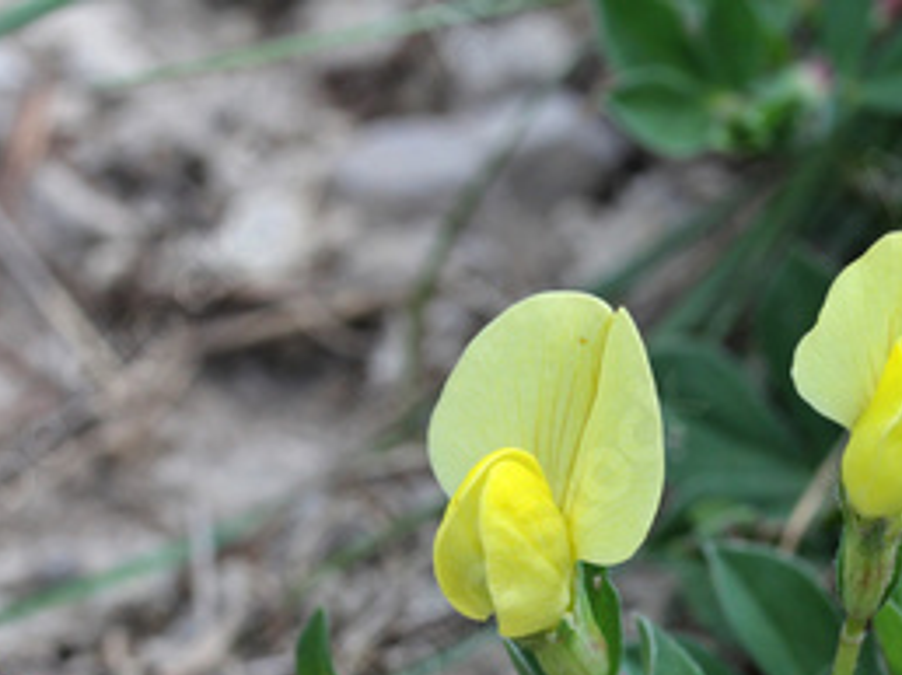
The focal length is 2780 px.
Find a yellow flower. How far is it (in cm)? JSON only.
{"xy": [543, 459], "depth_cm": 22.4}
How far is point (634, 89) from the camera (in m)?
0.311
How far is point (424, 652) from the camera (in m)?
0.310
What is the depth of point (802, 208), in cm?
33.6
